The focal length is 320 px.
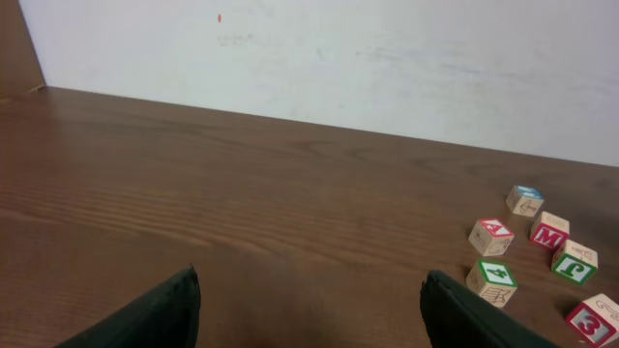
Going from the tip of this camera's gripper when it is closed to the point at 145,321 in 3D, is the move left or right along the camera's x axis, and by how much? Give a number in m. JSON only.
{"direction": "left", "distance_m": 0.035}

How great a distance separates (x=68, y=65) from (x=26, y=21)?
0.280 ft

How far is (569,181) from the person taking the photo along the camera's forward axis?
1.768 feet

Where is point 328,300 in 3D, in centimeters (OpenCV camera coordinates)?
(1.5, 11.4, 28.4)

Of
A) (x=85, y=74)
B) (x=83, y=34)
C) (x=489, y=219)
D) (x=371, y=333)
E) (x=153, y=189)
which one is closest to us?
(x=371, y=333)

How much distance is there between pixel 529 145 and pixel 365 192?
38.9 centimetres

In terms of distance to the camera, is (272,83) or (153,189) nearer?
(153,189)

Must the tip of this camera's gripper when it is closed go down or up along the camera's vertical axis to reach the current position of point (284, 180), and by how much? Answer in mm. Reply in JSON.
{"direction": "up", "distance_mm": 26}

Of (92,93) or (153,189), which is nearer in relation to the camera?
(153,189)

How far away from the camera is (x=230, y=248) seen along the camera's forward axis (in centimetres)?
32.2

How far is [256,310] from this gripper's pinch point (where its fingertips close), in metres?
0.197

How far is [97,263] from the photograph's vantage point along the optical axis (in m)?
0.287

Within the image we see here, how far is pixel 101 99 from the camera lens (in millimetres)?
600

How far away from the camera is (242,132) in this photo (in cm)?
54.7

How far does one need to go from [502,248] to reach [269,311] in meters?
0.268

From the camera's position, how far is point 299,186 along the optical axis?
1.413ft

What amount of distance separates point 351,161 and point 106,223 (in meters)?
0.339

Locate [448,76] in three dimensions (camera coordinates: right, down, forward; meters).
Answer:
(0.238, -0.171, 0.546)

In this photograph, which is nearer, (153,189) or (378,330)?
(378,330)

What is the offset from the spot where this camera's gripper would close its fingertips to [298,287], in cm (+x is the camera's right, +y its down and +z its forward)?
(-1.2, 7.2, 19.7)

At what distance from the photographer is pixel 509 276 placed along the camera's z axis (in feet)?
0.958

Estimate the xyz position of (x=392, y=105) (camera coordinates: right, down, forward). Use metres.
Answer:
(0.148, -0.127, 0.581)

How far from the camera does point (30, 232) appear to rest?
0.309 meters

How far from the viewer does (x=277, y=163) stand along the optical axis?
0.473 meters

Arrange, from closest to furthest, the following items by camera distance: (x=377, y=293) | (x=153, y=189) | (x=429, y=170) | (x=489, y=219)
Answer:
(x=377, y=293) → (x=489, y=219) → (x=153, y=189) → (x=429, y=170)

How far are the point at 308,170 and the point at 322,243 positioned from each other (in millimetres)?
148

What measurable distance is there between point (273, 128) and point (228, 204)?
9.14 inches
